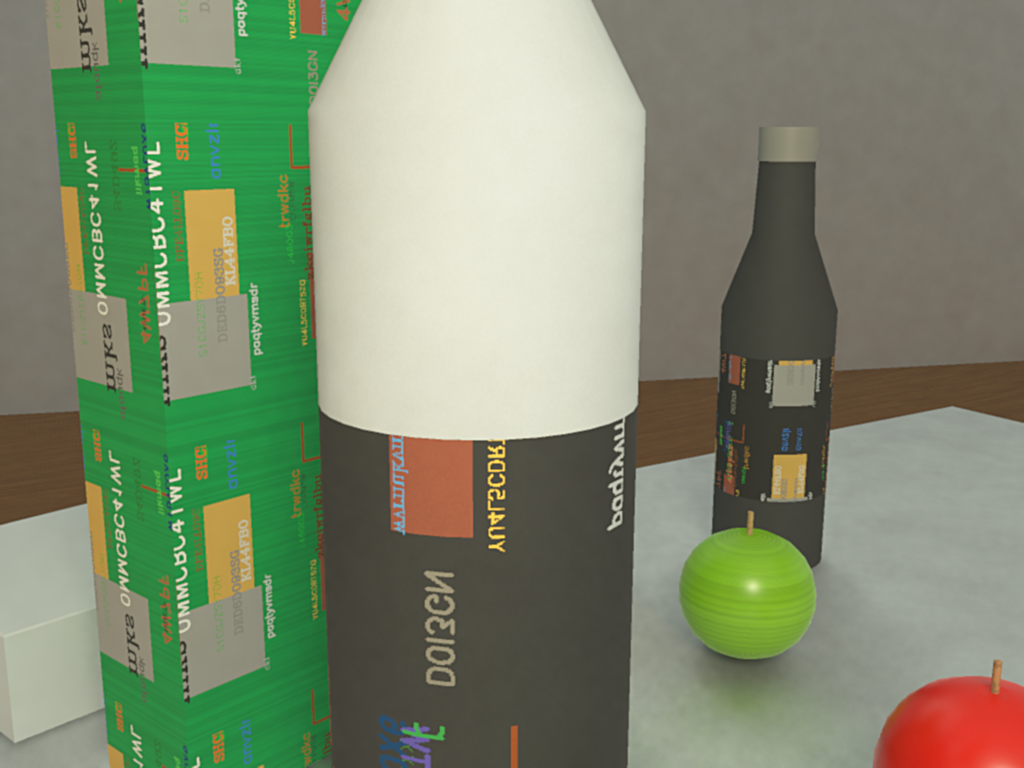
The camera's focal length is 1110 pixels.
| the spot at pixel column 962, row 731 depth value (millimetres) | 327 |
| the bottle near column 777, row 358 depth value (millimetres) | 566 |
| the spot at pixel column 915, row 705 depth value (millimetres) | 345 |
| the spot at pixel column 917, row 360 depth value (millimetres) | 4381 |
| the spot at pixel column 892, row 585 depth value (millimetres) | 575 |
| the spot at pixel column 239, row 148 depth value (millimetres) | 347 |
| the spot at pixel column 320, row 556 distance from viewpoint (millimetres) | 398 |
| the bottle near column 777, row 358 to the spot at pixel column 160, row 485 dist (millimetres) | 330 |
